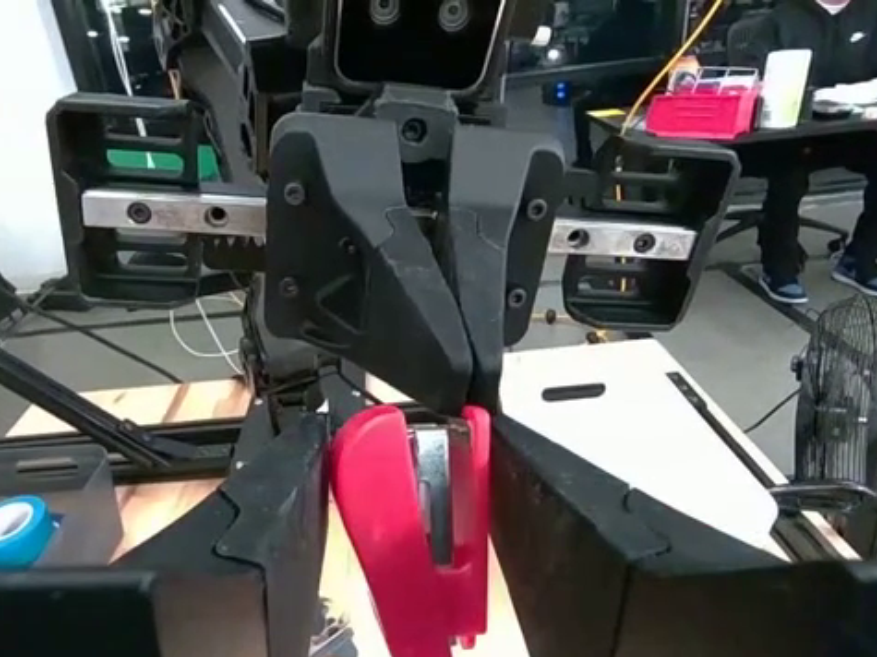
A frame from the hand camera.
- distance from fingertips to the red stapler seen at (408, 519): 1.9 cm
